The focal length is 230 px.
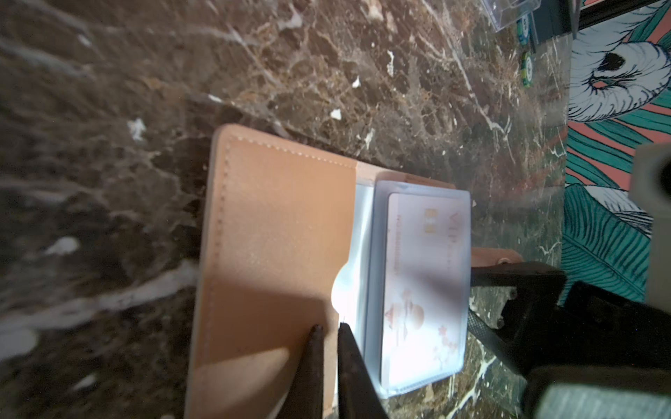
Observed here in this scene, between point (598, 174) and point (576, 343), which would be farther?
point (598, 174)

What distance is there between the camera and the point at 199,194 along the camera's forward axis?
0.238 feet

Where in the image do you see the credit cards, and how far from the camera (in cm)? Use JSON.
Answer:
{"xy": [421, 276], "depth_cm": 12.0}

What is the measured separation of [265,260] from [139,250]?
0.114 ft

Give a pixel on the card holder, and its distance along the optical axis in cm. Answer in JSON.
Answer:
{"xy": [276, 236], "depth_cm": 8.3}

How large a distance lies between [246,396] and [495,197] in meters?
0.261

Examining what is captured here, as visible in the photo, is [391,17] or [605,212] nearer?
[391,17]

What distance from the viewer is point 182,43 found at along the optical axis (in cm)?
6.9

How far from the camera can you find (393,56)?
130 mm

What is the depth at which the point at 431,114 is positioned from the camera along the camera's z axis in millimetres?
156

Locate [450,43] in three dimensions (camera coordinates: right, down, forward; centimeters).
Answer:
(8.9, -10.8, 17.1)

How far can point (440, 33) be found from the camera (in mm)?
161

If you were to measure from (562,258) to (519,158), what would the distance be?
0.439 m

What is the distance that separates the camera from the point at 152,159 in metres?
0.065

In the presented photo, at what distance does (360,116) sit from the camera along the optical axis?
0.115 m

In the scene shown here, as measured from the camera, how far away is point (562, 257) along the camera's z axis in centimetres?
54.6

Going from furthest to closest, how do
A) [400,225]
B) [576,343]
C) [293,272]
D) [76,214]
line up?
[576,343]
[400,225]
[293,272]
[76,214]

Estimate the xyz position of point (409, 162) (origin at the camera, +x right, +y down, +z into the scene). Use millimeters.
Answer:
(49, -22, 142)

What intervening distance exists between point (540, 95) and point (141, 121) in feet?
1.547
